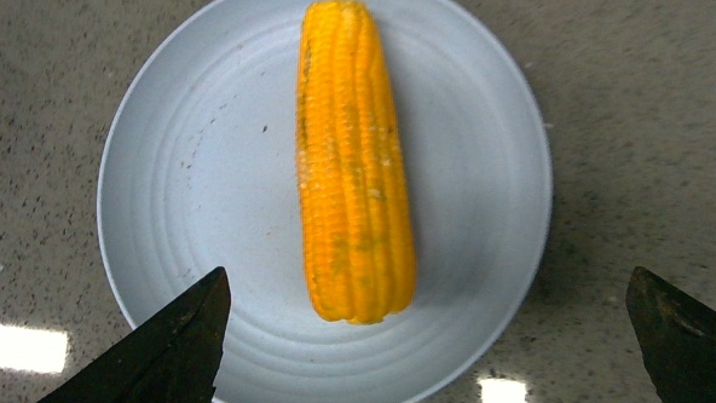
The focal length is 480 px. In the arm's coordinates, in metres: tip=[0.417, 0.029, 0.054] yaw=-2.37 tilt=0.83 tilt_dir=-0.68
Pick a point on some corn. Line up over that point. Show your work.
Corn: pixel (357, 229)
Where the gripper would land: (431, 304)
Error right in the picture ≈ -0.029 m
Error up in the picture ≈ 0.028 m
Picture right, in the arm's axes = (cos(yaw), sin(yaw)) = (cos(-2.37), sin(-2.37)) = (-0.717, -0.697)
Picture up, in the arm's axes = (-sin(yaw), cos(yaw)) = (0.697, -0.717)
Move = error right * picture right + error up * picture up = -0.029 * (-0.717, -0.697) + 0.028 * (0.697, -0.717) = (0.040, 0.000) m
Target = tip + move = (0.417, 0.029) + (0.040, 0.000) = (0.457, 0.029) m
Distance to move = sqrt(0.040^2 + 0.000^2) = 0.040 m
Lined up to begin with (within 0.02 m)? 0.040 >= 0.02, so no
